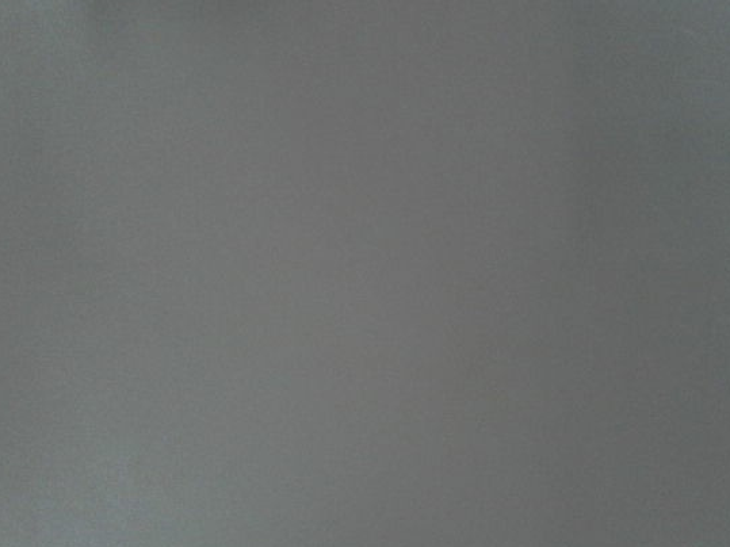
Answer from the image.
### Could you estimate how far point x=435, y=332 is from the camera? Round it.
Maybe 36 cm.

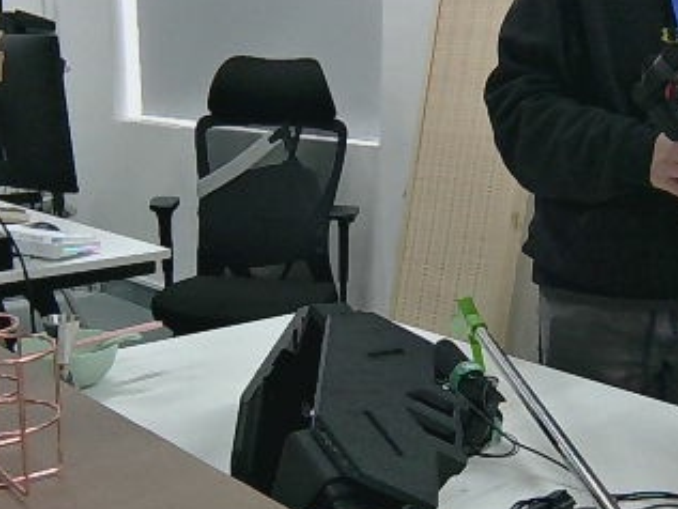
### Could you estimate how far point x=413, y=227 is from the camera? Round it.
Maybe 288 cm.

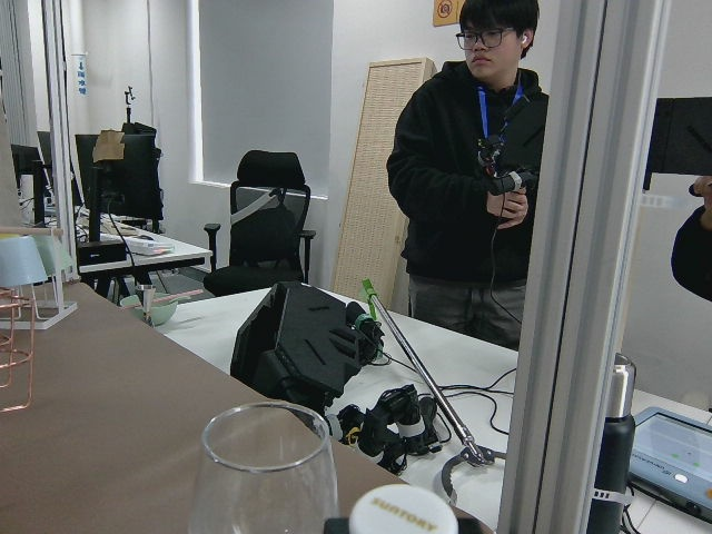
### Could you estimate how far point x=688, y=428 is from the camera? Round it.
Maybe 83 cm.

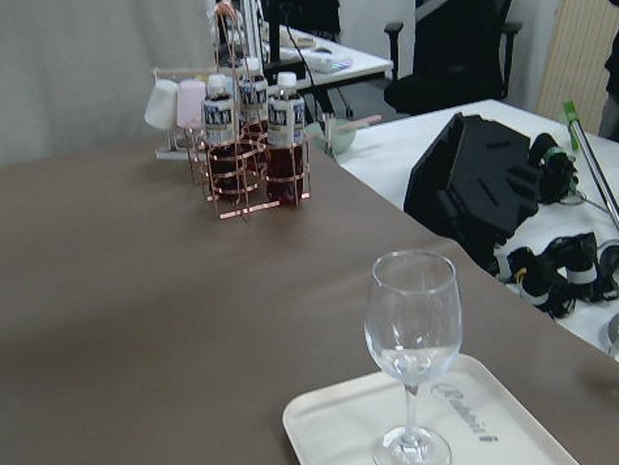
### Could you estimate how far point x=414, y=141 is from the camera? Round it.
Maybe 156 cm.

